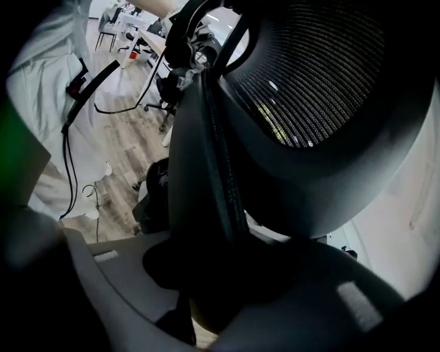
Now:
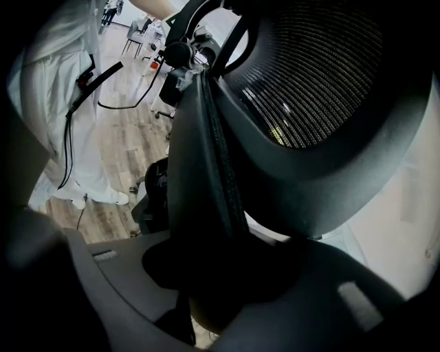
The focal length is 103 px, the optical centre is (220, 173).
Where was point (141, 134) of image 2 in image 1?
[135, 130]
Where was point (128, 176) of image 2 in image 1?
[132, 175]
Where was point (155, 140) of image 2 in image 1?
[150, 134]
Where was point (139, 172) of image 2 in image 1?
[143, 168]
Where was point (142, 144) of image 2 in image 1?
[138, 140]
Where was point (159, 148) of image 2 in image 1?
[155, 142]
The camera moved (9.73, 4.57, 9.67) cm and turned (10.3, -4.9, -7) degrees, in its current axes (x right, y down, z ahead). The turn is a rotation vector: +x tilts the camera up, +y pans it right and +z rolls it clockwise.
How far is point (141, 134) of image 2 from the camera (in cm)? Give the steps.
Match in image 1: (135, 130)
Lens distortion: too large to triangulate
Depth ≈ 101.9 cm
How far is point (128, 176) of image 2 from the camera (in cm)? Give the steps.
Match in image 1: (132, 175)
Lens distortion: too large to triangulate
Depth ≈ 78.6 cm
